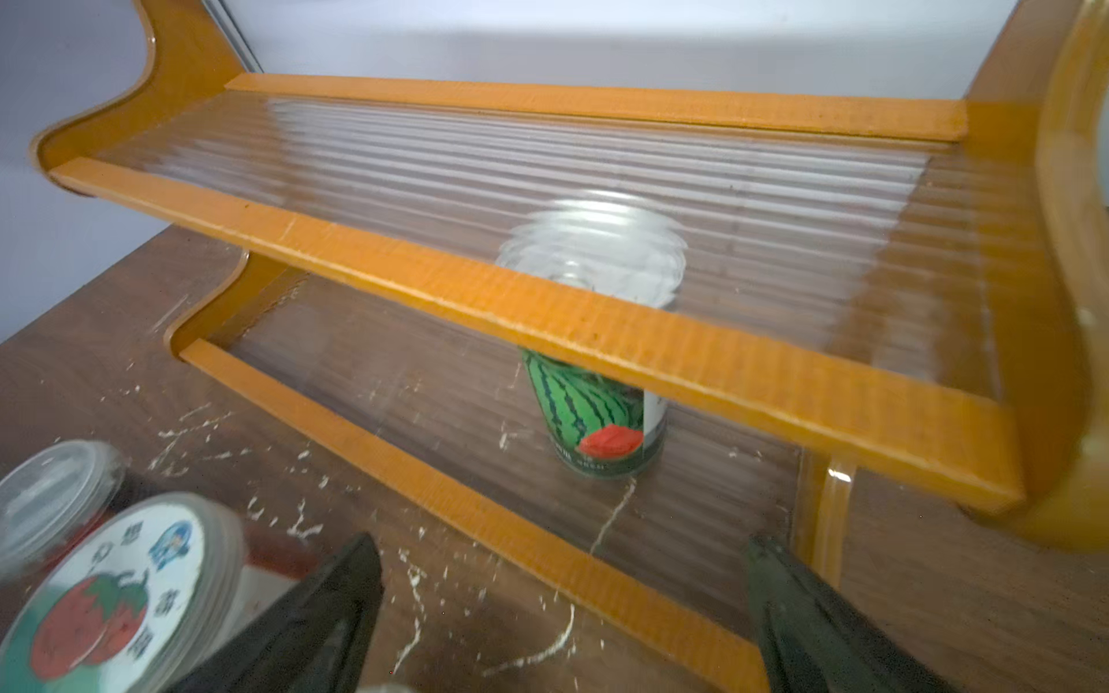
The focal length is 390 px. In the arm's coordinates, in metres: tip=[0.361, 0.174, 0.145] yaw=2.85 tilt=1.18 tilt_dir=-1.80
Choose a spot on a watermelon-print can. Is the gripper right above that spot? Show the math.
Watermelon-print can: pixel (598, 243)
Spot straight below the gripper: (599, 630)
Gap right in the image ≈ 0.016 m
Gap up in the image ≈ 0.089 m
Image right, in the arm's axes = (cos(yaw), sin(yaw)) = (cos(2.85), sin(2.85)) = (-0.958, 0.287)
Image up, in the arm's axes = (-sin(yaw), cos(yaw)) = (-0.287, -0.958)
Move = gap right × image right + gap up × image up = 0.016 × (-0.958, 0.287) + 0.089 × (-0.287, -0.958) = (-0.041, -0.081) m
Target = tip + move = (0.361, 0.174) + (-0.041, -0.081) = (0.320, 0.093) m
Distance to move = √((-0.041)² + (-0.081)²) = 0.091 m
Lined up (within 0.02 m)? 0.091 ≥ 0.02, so no
